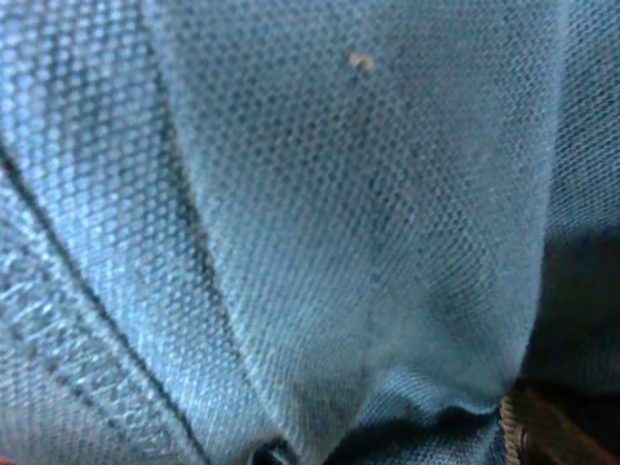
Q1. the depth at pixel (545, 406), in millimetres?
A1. About 74 mm

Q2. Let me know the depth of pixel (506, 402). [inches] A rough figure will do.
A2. About 3 in

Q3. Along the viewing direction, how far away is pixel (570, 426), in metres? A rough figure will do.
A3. About 0.07 m

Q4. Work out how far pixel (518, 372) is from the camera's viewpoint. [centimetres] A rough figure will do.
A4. About 8 cm

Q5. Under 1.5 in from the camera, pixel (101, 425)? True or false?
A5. False

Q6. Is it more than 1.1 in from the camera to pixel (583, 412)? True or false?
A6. True

